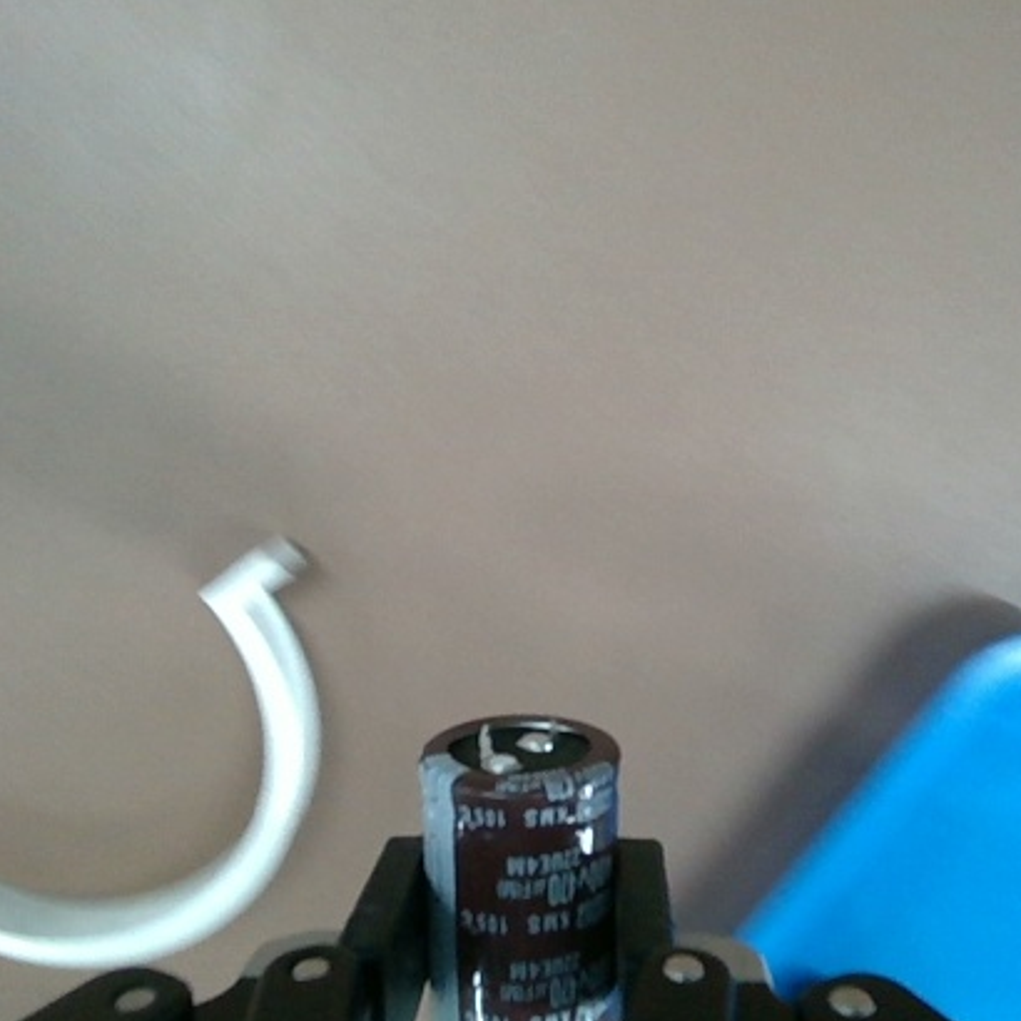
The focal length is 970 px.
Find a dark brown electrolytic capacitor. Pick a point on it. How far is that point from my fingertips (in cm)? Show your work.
Where the fingertips would meet: pixel (520, 928), depth ~ 16.4 cm
Dark brown electrolytic capacitor: pixel (524, 880), depth ~ 13.5 cm
Forward = object depth - fingertip depth = 13.5 - 16.4 = -2.9 cm
Right of the fingertips ~ 0.2 cm
Down from the fingertips ~ -1.8 cm
Distance = sqrt(forward**2 + right**2 + down**2) = sqrt((-2.9)**2 + 0.2**2 + (-1.8)**2) = 3.4 cm
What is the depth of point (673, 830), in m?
0.355
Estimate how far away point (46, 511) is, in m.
0.323
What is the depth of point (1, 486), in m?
0.320
